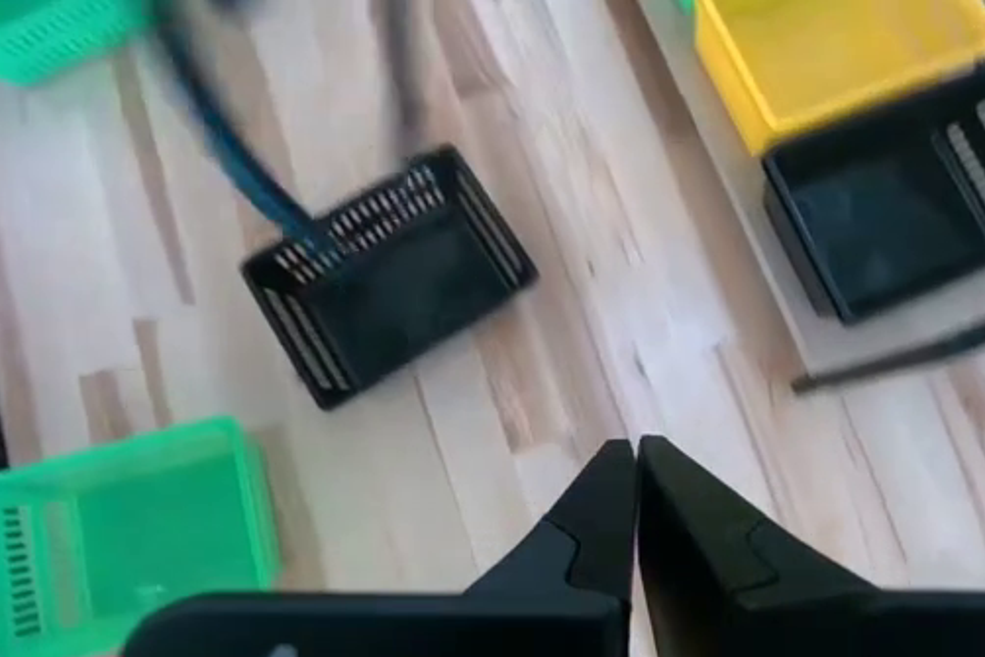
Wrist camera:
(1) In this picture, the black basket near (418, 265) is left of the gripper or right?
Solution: From what I can see, left.
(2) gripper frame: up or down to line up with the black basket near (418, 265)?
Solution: To aim directly at the black basket near (418, 265), the end effector must shift, in its own frame, down.
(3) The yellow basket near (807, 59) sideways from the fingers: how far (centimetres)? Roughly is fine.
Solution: 15 cm to the right to line up with the yellow basket near (807, 59).
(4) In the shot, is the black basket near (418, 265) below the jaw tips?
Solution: No.
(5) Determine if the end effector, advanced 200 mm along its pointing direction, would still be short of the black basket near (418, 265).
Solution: Yes.
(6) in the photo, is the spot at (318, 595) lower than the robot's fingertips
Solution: Yes.
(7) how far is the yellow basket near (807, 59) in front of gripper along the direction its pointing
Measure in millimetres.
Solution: 392 mm in the pointing direction.
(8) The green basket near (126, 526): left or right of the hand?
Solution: Left!
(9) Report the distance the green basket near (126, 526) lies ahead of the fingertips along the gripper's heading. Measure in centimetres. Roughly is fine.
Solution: 25 cm more.
